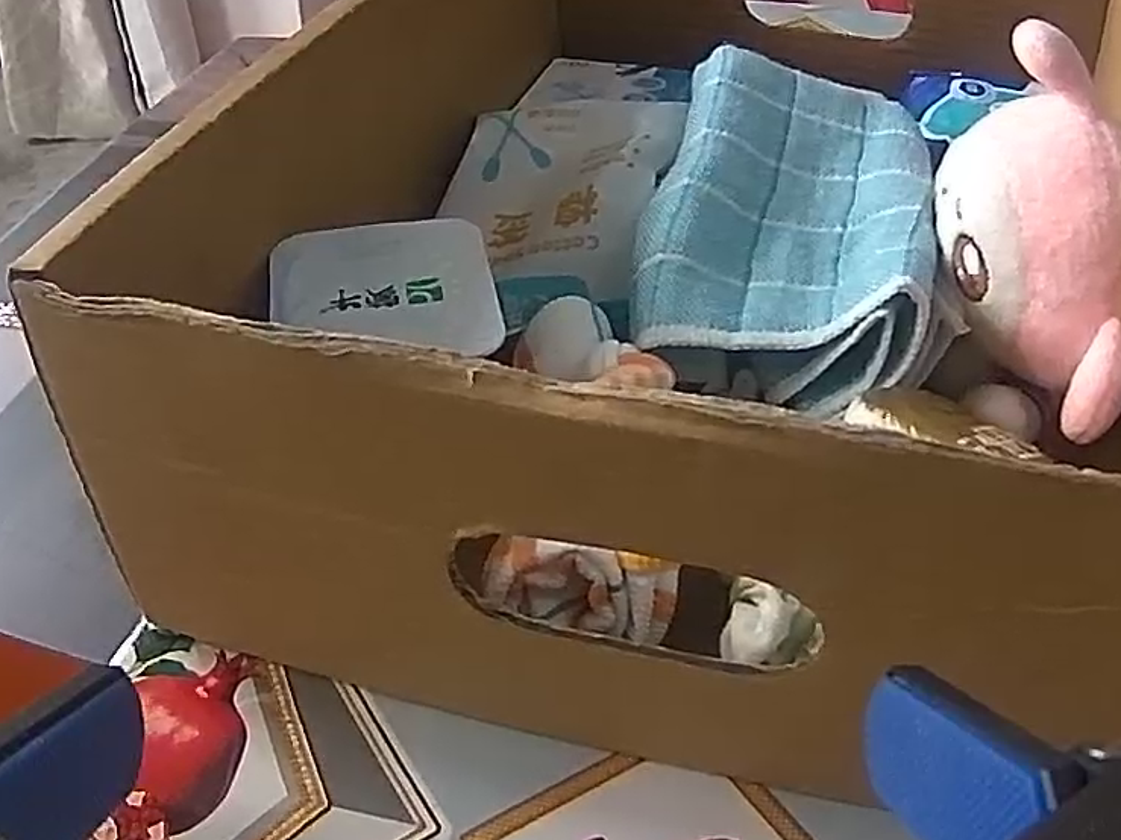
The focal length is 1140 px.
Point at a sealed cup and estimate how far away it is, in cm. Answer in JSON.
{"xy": [387, 285], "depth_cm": 33.3}
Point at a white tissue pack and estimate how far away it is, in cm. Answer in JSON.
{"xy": [572, 167], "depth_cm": 42.3}
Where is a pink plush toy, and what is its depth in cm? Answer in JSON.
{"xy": [1056, 241], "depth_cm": 30.5}
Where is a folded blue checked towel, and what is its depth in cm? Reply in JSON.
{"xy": [781, 225], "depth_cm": 37.2}
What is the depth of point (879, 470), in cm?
19.5
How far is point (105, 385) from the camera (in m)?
0.256
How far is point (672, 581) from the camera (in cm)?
27.6
